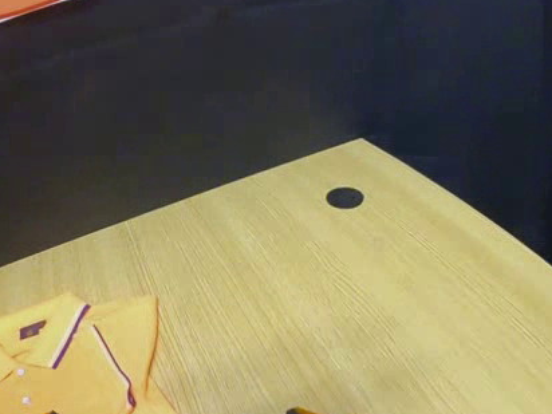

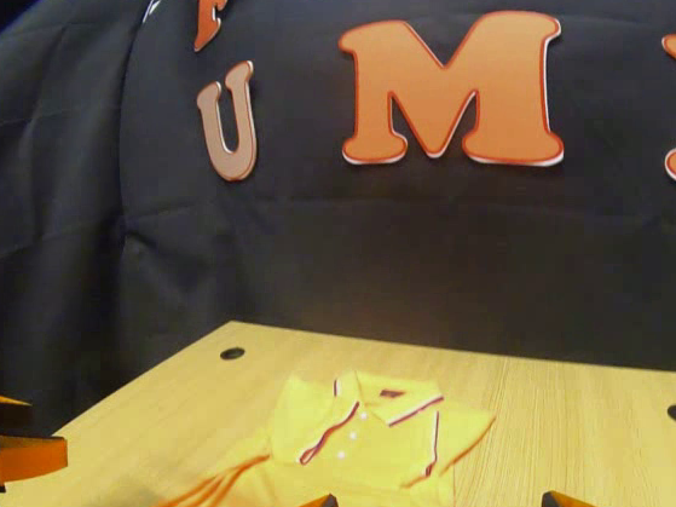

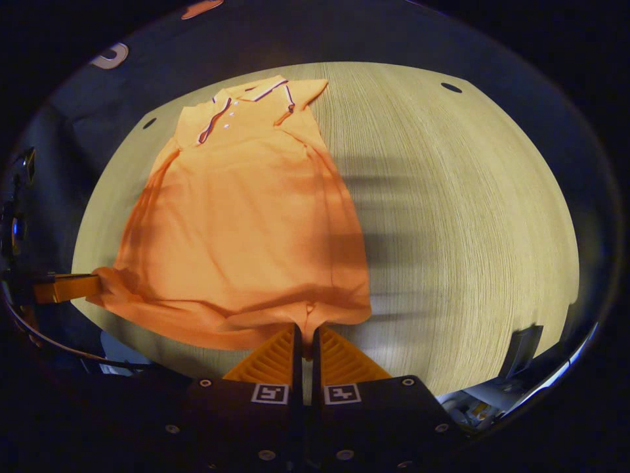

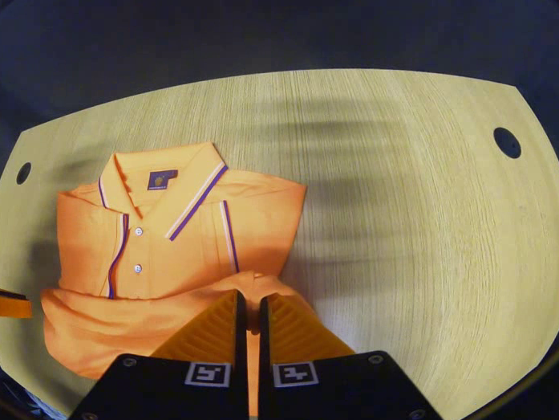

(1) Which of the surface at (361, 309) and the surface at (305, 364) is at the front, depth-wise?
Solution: The surface at (305, 364)
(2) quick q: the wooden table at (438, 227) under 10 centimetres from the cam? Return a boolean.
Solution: False
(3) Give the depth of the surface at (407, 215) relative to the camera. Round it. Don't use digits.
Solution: Twenty-four centimetres
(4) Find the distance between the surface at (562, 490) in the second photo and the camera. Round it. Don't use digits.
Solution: Twenty-six centimetres
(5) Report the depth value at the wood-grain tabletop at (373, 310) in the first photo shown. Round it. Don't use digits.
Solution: Forty-one centimetres
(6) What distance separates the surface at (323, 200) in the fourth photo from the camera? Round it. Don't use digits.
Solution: Twenty-six centimetres
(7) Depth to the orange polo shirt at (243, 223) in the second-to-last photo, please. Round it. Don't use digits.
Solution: Twenty-one centimetres
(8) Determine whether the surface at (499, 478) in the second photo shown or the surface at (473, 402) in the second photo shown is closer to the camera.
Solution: The surface at (499, 478) in the second photo shown
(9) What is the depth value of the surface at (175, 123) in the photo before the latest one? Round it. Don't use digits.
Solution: Thirty-six centimetres
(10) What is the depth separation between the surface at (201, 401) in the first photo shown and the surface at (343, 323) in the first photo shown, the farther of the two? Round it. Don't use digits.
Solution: Seven centimetres
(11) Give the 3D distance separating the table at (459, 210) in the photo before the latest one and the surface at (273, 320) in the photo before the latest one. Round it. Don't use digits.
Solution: Twenty-two centimetres
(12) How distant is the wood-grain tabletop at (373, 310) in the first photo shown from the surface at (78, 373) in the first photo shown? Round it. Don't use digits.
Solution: Thirty centimetres
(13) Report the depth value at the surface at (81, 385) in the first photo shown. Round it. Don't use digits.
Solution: Thirty-four centimetres
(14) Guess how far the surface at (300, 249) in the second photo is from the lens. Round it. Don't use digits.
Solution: Eighty-one centimetres
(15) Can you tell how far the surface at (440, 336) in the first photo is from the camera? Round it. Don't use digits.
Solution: Thirty-six centimetres
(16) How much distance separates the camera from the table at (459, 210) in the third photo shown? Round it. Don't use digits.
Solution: Nineteen centimetres
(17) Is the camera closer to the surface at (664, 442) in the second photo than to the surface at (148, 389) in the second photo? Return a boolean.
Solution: True
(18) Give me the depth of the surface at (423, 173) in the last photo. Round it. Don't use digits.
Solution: Twenty-six centimetres
